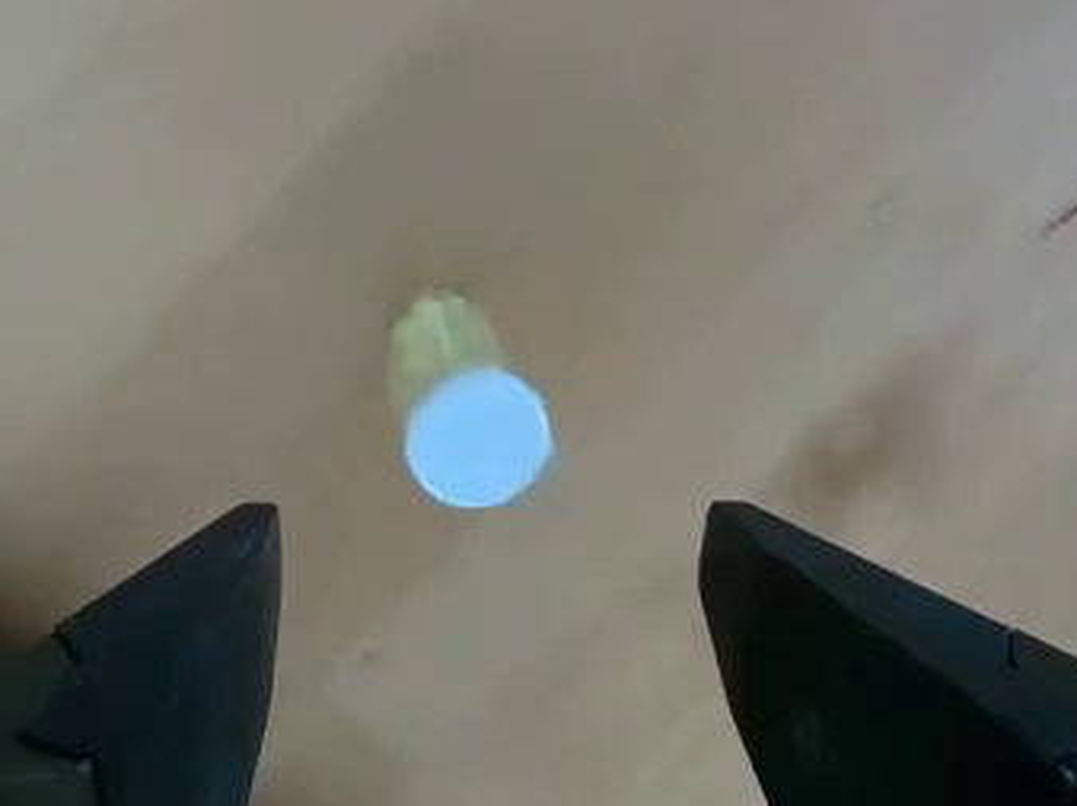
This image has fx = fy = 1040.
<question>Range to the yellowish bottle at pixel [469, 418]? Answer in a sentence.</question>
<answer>Looking through the camera, the yellowish bottle at pixel [469, 418] is about 192 mm away.</answer>
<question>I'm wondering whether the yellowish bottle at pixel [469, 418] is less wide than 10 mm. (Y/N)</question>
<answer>N</answer>
